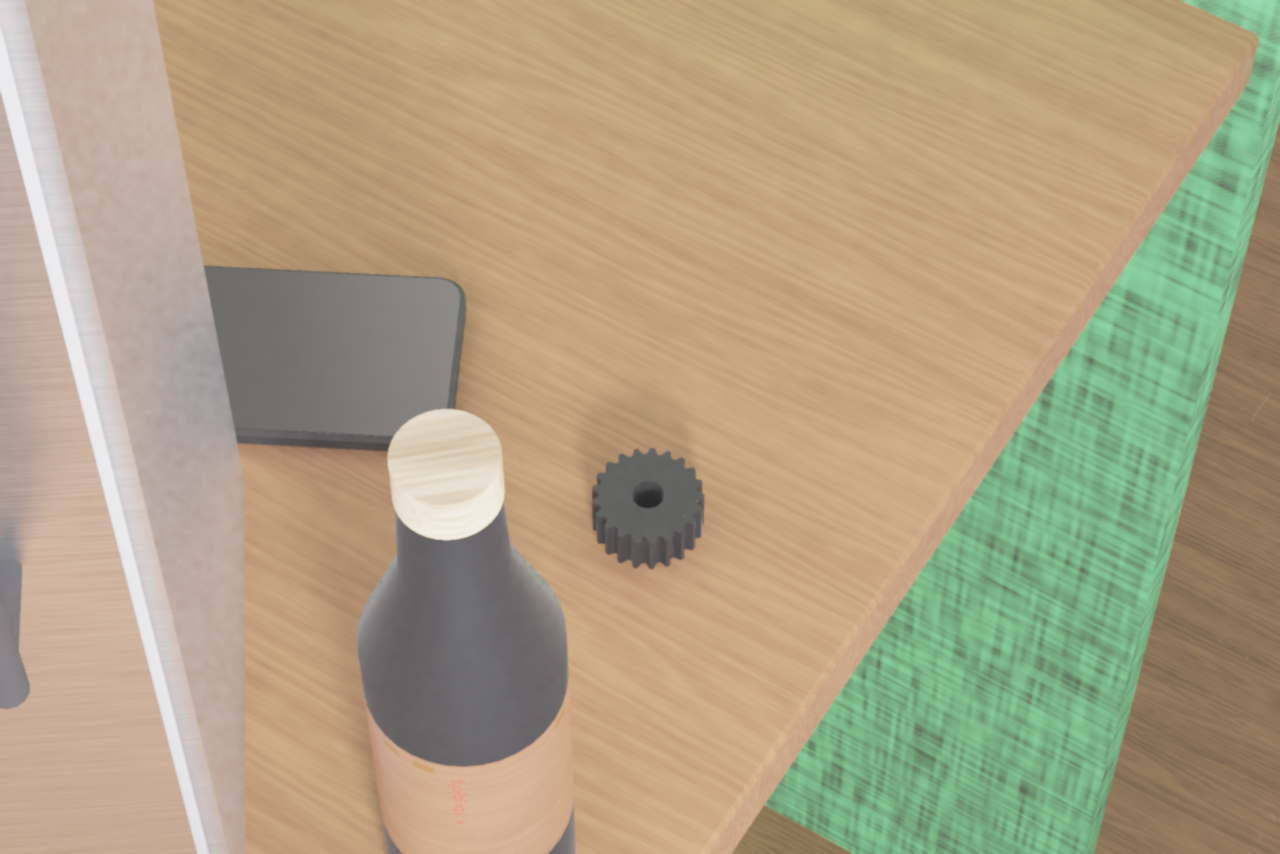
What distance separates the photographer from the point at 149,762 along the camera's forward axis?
0.907m

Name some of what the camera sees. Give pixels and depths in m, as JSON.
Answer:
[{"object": "gear", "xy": [648, 508], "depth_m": 1.113}]

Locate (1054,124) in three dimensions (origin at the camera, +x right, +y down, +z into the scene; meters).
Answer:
(0.155, -0.113, 1.208)

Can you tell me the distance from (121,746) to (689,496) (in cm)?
26.3

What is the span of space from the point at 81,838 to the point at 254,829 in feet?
0.362

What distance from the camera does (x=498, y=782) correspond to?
939 mm

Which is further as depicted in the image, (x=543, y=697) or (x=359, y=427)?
(x=359, y=427)

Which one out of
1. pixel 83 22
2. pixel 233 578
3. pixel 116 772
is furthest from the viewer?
pixel 233 578

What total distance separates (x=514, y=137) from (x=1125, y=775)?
912mm

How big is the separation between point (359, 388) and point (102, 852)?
23.6 centimetres

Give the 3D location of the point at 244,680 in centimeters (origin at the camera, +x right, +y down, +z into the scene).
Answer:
(-13.1, 8.4, 107.5)

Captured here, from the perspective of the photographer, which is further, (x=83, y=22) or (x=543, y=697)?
(x=543, y=697)

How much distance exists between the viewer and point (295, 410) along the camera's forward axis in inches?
44.35

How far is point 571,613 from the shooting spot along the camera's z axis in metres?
1.090

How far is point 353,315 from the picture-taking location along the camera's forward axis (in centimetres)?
114.9

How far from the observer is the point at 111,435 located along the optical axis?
0.798 m

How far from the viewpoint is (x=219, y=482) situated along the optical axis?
1028 millimetres

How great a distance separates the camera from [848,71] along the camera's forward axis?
122.2cm
